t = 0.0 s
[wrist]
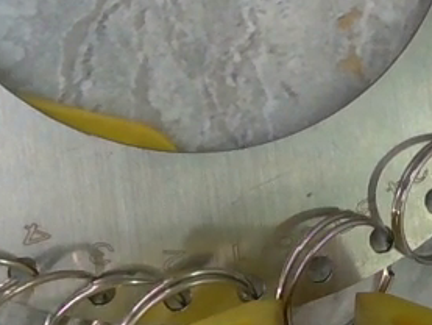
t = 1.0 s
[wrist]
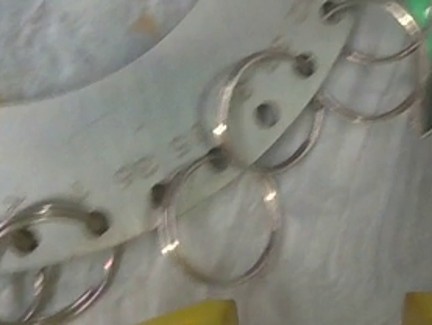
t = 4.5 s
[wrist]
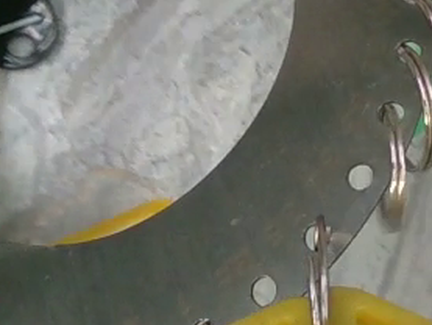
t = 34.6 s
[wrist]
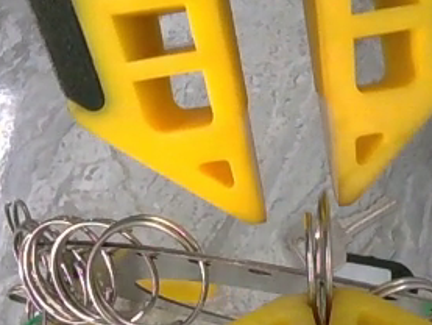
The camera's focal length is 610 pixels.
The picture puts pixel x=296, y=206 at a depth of 27 cm.
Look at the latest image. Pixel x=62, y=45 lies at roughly 9 cm from the camera.
